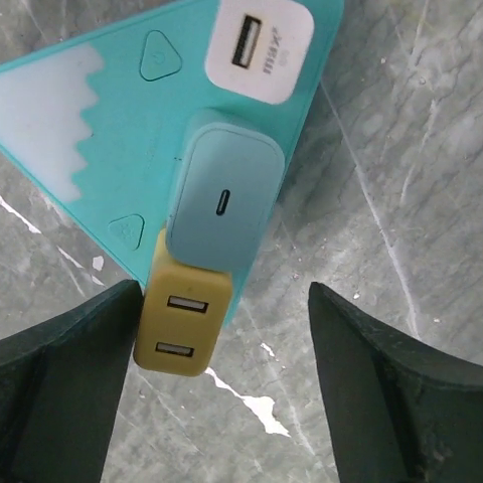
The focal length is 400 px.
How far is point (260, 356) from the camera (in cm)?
21.9
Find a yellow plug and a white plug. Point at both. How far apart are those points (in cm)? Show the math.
Yellow plug: at (187, 299), depth ≈ 12.0 cm
White plug: at (262, 37), depth ≈ 10.9 cm
Offset in the image plane ≈ 7.7 cm
Depth offset = 12.0 − 10.9 = 1.1 cm
Straight-line distance = √(offset in the image plane² + depth offset²) = √(7.7² + 1.1²) = 7.8 cm
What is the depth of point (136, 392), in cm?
23.7
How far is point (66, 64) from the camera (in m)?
0.13
